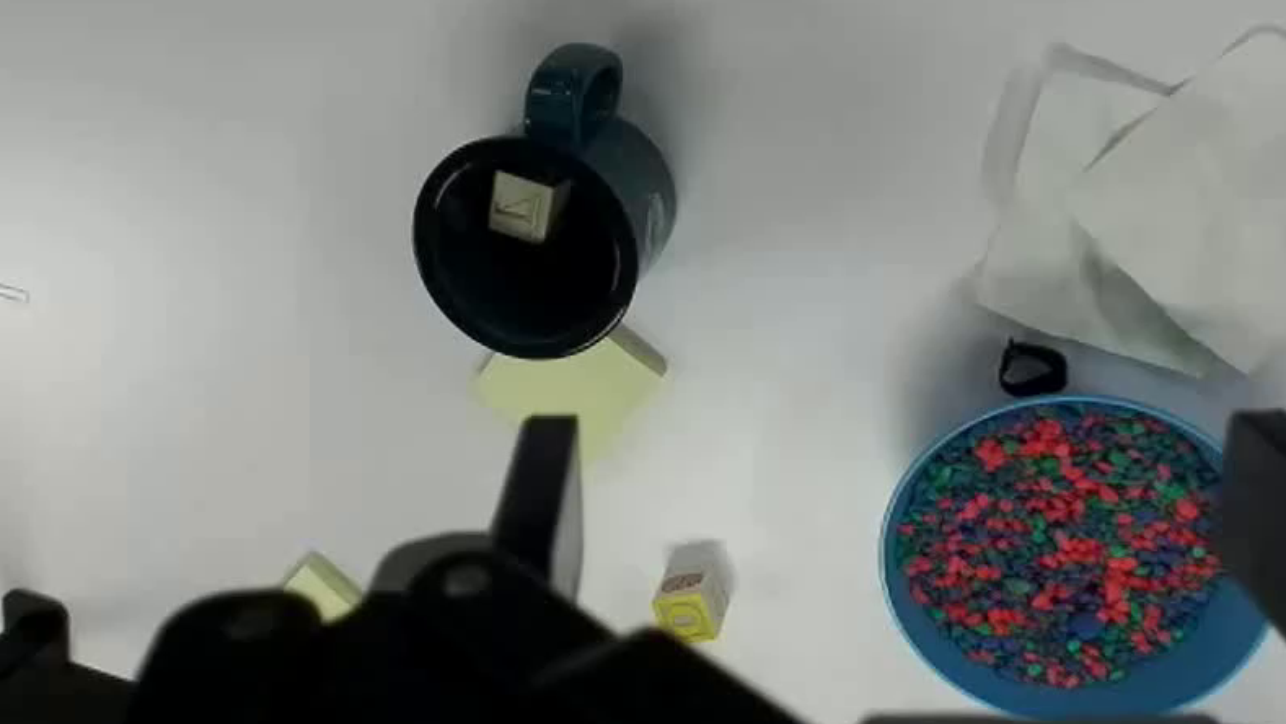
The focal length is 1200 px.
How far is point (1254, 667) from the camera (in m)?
0.62
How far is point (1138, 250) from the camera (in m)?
0.55
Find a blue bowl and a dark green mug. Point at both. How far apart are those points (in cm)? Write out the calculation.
Blue bowl: at (1171, 679), depth ≈ 57.1 cm
Dark green mug: at (548, 203), depth ≈ 51.8 cm
Offset in the image plane ≈ 36.7 cm
Depth offset = 57.1 - 51.8 = 5.3 cm
Total distance = √(offset in the image plane² + depth offset²) = √(36.7² + 5.3²) = 37.1 cm
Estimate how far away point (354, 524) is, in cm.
73.2
